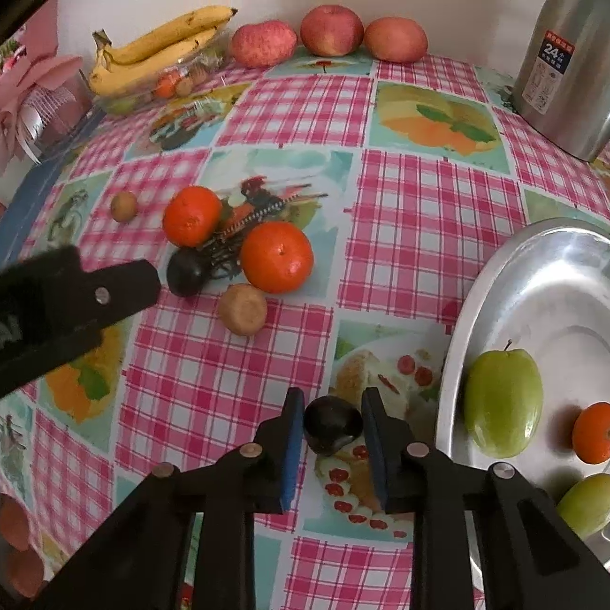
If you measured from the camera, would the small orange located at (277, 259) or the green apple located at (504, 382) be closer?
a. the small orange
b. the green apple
b
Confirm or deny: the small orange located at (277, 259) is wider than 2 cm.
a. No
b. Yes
b
